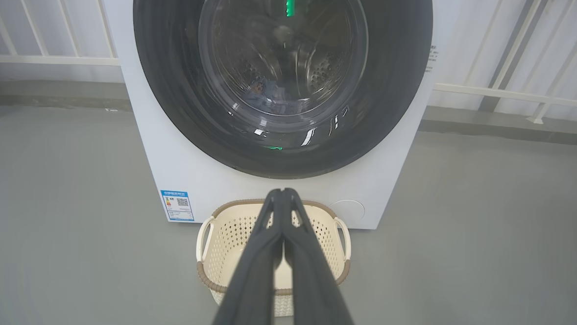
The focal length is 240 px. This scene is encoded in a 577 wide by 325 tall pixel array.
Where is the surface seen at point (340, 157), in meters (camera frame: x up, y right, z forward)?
(0.010, 0.101, 0.460)

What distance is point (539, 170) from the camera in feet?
3.318

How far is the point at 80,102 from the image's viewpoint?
3.577 feet

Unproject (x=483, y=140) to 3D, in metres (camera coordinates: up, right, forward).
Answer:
(0.115, 1.051, 1.245)

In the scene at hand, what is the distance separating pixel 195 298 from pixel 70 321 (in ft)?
0.762

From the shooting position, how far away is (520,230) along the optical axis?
707 millimetres

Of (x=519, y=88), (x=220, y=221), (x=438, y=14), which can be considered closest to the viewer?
(x=438, y=14)

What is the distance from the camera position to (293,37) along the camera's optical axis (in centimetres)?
42.6

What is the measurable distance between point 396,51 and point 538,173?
1.135 metres

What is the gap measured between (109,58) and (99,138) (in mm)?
423

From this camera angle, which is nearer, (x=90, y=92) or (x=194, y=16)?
(x=194, y=16)

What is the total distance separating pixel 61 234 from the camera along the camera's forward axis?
59.1 centimetres

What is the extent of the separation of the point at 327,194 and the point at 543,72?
1583 mm

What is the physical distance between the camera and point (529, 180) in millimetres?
948

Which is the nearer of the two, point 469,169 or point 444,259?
point 444,259

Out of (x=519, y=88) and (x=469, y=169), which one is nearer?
(x=469, y=169)

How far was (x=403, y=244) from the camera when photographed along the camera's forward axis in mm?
643

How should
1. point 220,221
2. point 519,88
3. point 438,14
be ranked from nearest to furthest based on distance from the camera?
point 438,14 < point 220,221 < point 519,88

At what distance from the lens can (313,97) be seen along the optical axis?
47.8 cm

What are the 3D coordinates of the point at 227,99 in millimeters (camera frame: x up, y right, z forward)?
(122, -119, 458)

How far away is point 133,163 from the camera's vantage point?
830 millimetres

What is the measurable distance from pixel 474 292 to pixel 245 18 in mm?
759

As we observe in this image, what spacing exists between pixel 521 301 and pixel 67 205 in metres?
1.187
